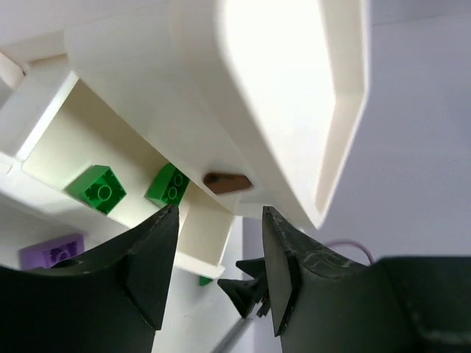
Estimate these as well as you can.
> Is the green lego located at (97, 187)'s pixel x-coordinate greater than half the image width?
no
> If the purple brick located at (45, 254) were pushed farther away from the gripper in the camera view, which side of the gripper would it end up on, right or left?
left
